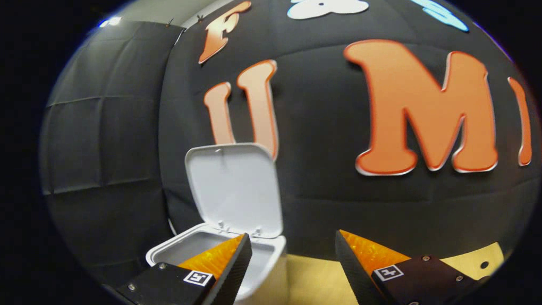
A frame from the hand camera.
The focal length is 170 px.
<question>In this picture, how far from the camera is the surface at 365,159? (Unit: mm) A rough figure will do.</question>
<answer>about 310 millimeters</answer>
<question>How far is the surface at 321,44 to the surface at 269,43? (Unit: mm) A rough figure will do.</question>
<answer>about 146 millimeters</answer>
<question>Tell me the distance from the viewpoint to the surface at 269,43. (Unit: mm) A rough figure will do.</question>
<answer>about 371 millimeters</answer>
<question>depth of the surface at 269,130
(Unit: mm) A rough figure will do.</question>
<answer>about 405 millimeters</answer>
